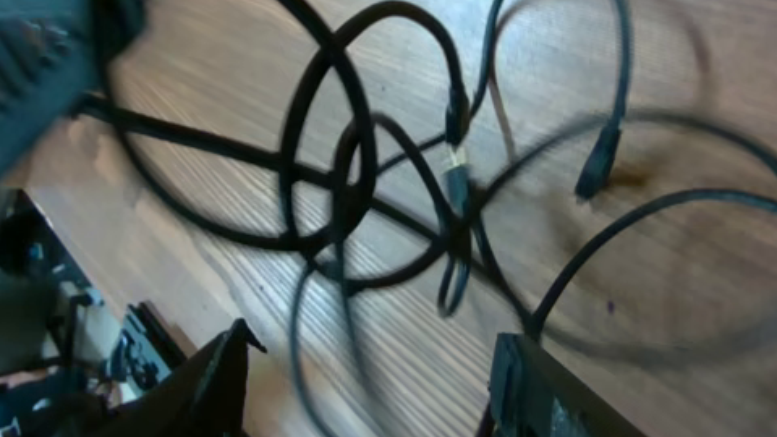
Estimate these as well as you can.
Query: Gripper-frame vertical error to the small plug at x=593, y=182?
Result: 6.0 cm down
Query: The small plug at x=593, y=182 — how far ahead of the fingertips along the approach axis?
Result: ~19.5 cm
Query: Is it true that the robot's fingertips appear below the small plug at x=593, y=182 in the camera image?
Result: yes
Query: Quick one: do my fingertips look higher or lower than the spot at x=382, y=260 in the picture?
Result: lower
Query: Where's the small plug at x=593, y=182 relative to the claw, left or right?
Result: right
